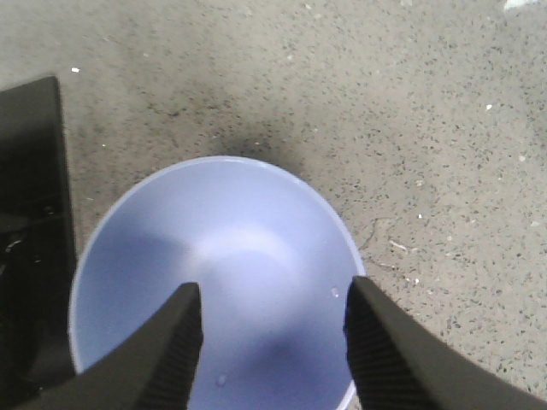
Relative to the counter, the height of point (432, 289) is 0 millimetres.
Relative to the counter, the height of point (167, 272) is 16 millimetres.
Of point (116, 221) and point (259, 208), point (259, 208) is lower.
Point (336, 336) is 37 millimetres above the counter.
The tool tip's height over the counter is 156 millimetres.
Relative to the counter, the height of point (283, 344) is 16 millimetres.
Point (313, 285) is 19 millimetres above the counter.
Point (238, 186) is 49 millimetres above the counter.
